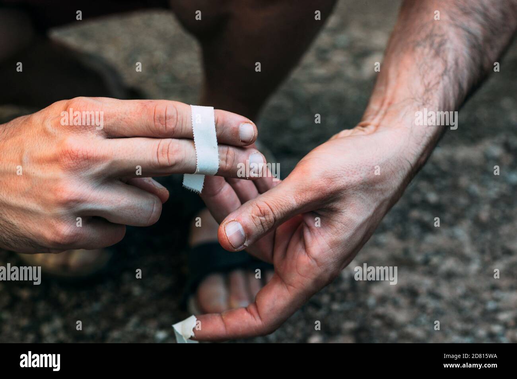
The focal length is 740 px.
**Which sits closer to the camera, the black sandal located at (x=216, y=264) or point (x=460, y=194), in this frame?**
The black sandal located at (x=216, y=264), by the look of it.

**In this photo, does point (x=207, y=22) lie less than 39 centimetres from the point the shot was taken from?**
no

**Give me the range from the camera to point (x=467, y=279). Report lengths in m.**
Roughly 0.785 metres from the viewpoint.

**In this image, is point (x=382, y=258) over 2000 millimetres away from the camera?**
no

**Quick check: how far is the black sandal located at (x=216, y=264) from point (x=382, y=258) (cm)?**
It's about 18.6 centimetres.

